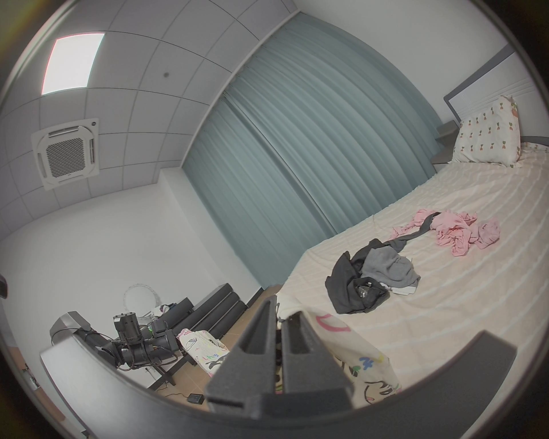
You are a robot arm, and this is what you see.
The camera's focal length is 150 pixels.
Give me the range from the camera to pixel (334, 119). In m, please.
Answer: 1.29 m.
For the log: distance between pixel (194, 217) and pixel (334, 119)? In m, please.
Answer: 2.46 m.
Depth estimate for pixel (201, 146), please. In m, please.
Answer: 2.23 m.
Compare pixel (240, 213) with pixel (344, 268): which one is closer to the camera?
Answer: Pixel (344, 268).
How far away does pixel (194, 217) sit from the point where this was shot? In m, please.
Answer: 2.34 m.
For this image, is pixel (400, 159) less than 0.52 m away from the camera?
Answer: No.
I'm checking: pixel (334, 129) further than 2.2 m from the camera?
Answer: No.
